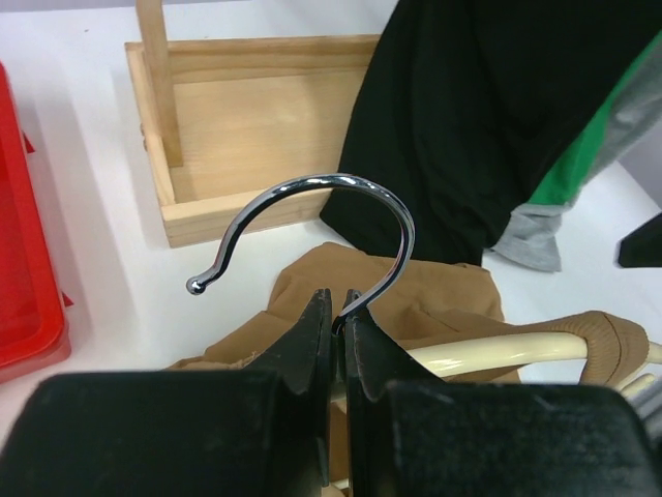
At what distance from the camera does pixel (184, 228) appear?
about 0.369 m

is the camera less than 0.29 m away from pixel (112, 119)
no

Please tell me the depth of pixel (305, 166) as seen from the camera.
about 0.472 m

